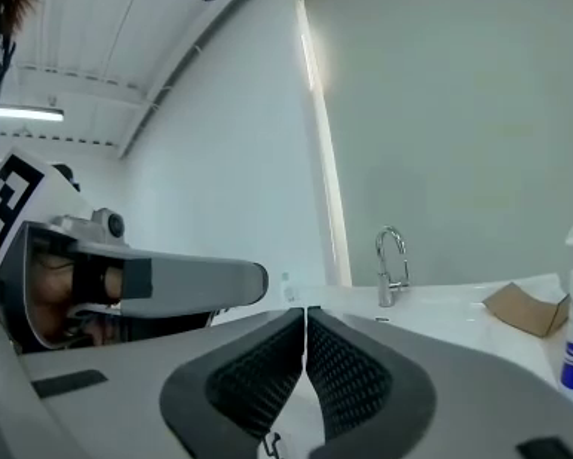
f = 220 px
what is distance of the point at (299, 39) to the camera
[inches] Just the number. 36
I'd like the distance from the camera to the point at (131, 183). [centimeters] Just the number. 283
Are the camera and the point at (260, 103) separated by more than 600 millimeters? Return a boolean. true
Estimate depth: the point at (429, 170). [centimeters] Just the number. 72
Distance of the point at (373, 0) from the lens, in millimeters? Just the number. 709
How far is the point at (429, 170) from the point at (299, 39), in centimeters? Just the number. 95
